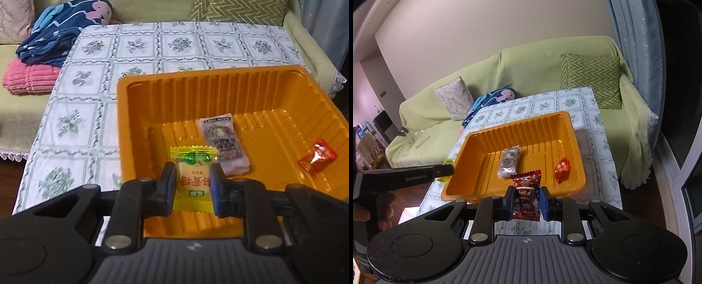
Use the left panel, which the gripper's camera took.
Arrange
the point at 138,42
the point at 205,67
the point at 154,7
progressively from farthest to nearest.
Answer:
the point at 154,7
the point at 138,42
the point at 205,67

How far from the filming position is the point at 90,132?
1.105 feet

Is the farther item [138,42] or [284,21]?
[284,21]

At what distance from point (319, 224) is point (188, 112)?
29.1 cm

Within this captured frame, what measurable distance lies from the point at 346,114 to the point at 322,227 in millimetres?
1501

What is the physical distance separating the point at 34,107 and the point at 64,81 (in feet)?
1.91

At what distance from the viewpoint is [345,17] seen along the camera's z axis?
776mm

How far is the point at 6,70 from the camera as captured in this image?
83.6cm

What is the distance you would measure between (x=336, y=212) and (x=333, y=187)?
10.11 inches

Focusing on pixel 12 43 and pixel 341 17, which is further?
pixel 12 43

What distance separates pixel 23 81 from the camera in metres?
0.83

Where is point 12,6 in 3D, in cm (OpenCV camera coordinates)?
(-79.6, -60.4, 92.4)

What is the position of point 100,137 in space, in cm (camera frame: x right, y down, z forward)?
(-9.9, -0.4, 33.2)

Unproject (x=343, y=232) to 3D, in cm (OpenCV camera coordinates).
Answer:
(4.7, 2.8, 5.9)

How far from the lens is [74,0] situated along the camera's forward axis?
0.96 m

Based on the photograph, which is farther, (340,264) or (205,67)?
(205,67)

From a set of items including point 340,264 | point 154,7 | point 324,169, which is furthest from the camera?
point 154,7

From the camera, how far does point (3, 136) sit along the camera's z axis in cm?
98.2

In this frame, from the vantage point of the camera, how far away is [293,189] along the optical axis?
3.63 inches

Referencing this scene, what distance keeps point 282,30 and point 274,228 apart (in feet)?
2.00

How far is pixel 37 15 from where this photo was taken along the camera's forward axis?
108.5cm

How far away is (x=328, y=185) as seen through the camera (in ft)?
0.95

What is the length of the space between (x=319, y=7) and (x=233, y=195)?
1164mm
